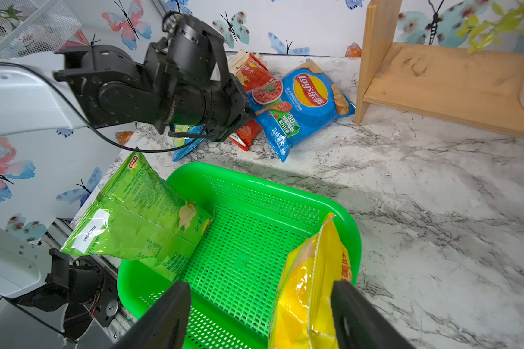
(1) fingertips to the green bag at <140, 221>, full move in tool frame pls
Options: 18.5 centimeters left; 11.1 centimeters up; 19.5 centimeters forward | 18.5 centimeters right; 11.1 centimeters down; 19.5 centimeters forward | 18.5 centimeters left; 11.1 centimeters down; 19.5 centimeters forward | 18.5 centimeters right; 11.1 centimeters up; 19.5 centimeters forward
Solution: 18.5 centimeters left; 11.1 centimeters down; 19.5 centimeters forward
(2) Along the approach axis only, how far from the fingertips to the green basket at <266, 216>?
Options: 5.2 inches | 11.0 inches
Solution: 11.0 inches
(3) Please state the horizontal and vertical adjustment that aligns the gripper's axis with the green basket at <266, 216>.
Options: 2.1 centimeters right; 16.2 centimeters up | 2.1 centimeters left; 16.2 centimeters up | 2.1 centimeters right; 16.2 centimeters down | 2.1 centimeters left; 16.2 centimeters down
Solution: 2.1 centimeters right; 16.2 centimeters down
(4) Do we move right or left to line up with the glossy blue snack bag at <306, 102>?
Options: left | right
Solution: right
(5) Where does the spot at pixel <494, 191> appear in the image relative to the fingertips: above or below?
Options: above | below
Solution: above
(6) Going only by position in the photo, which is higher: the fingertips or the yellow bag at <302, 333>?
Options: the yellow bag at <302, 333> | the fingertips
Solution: the fingertips
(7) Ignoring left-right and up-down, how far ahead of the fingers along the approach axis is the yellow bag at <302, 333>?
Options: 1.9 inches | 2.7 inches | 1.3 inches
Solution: 1.3 inches
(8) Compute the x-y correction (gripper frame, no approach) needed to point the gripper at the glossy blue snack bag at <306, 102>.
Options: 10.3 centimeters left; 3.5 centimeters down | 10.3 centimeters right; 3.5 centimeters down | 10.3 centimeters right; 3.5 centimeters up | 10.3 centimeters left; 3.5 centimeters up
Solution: 10.3 centimeters right; 3.5 centimeters up
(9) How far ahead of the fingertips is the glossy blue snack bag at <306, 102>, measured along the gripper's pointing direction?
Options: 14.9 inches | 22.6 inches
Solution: 14.9 inches
